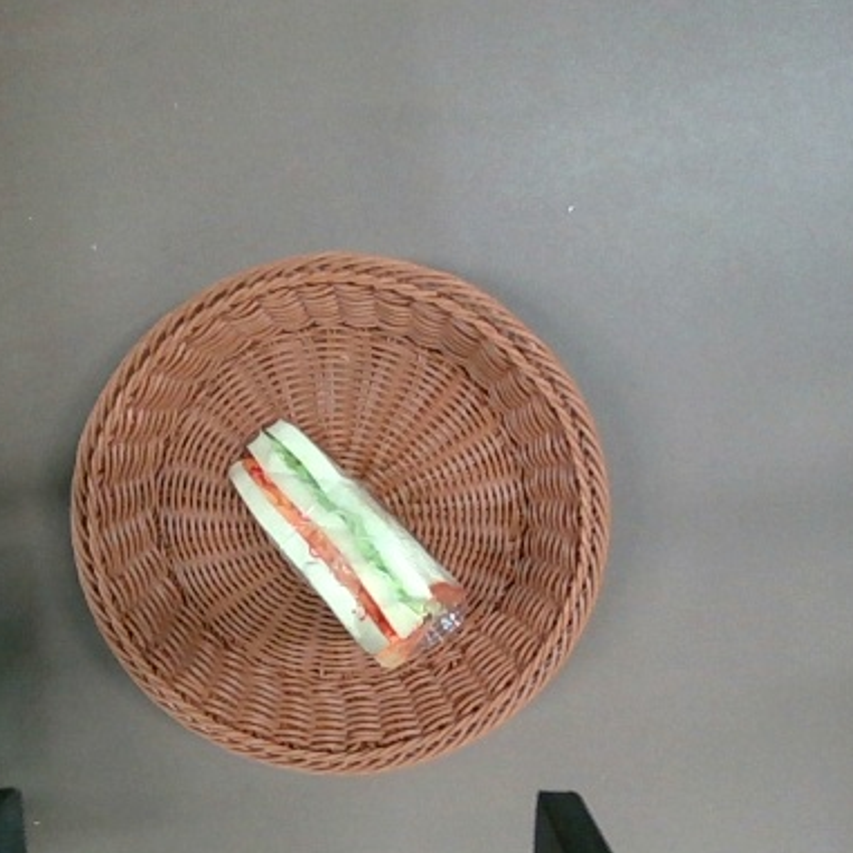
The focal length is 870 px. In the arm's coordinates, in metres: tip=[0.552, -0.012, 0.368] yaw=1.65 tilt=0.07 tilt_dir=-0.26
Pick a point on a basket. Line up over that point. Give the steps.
Basket: pixel (525, 650)
Where the gripper would land: (337, 495)
Gap right in the image ≈ 0.106 m
Gap up in the image ≈ -0.097 m
Image right, in the arm's axes = (cos(yaw), sin(yaw)) = (cos(1.65), sin(1.65)) = (-0.079, 0.997)
Image up, in the arm's axes = (-sin(yaw), cos(yaw)) = (-0.997, -0.079)
Move = gap right × image right + gap up × image up = 0.106 × (-0.079, 0.997) + (-0.097) × (-0.997, -0.079) = (0.088, 0.113) m
Target = tip + move = (0.552, -0.012) + (0.088, 0.113) = (0.640, 0.101) m
Length of the move = √(0.088² + 0.113²) = 0.143 m
Lined up already (within 0.02 m)? 0.143 ≥ 0.02, so no
